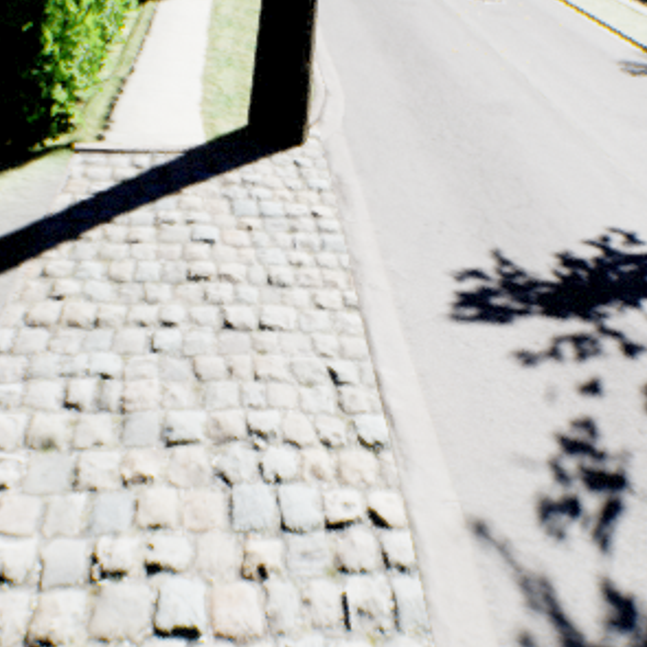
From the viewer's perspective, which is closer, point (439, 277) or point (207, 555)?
point (207, 555)

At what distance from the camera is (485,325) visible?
6.94 meters

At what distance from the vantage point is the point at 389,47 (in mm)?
14838

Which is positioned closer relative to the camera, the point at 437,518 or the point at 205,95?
the point at 437,518

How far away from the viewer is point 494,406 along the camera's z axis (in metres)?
6.03

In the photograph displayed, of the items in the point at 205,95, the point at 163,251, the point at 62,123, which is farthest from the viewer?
the point at 205,95

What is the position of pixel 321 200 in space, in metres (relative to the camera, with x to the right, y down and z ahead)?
(-0.03, -1.54, 8.55)

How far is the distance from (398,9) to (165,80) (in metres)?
9.17

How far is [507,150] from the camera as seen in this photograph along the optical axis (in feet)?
35.3

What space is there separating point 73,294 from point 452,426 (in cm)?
360

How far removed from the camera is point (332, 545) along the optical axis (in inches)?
185

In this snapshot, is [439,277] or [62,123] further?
[62,123]

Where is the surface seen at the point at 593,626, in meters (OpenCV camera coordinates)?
(1.65, 1.84, 4.54)

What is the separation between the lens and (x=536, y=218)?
8995 mm

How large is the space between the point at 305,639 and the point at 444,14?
1750 cm

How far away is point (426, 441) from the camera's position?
5.57 meters

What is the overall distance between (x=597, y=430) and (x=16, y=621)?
14.8 ft

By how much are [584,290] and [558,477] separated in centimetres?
290

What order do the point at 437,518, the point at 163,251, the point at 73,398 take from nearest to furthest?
1. the point at 437,518
2. the point at 73,398
3. the point at 163,251

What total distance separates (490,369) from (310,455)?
80.6 inches

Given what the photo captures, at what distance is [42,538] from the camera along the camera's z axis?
4.45 metres

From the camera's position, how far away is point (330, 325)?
21.6ft

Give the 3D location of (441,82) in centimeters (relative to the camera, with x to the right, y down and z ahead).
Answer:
(227, -467, 1324)
